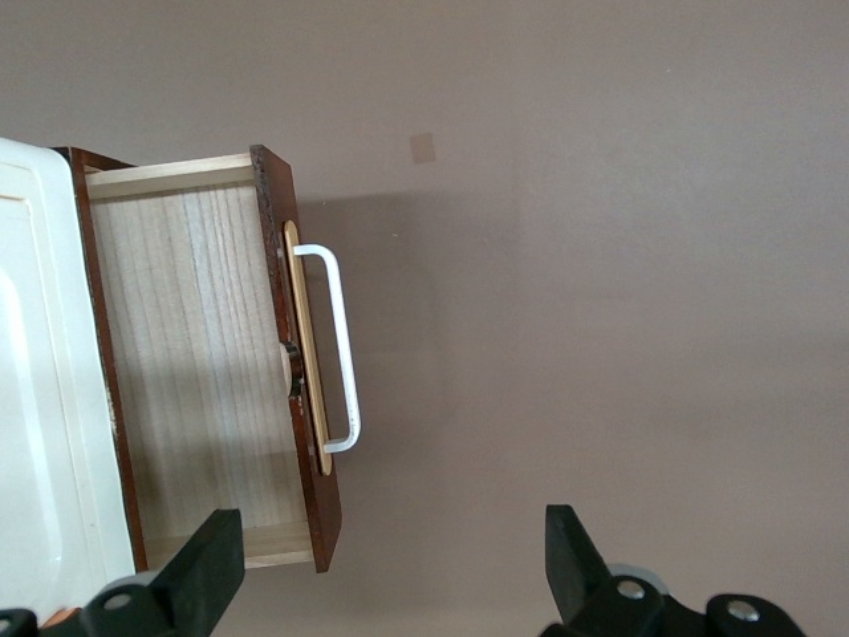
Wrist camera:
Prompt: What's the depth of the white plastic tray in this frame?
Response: 31.6 centimeters

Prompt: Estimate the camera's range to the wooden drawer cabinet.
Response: 40.3 centimeters

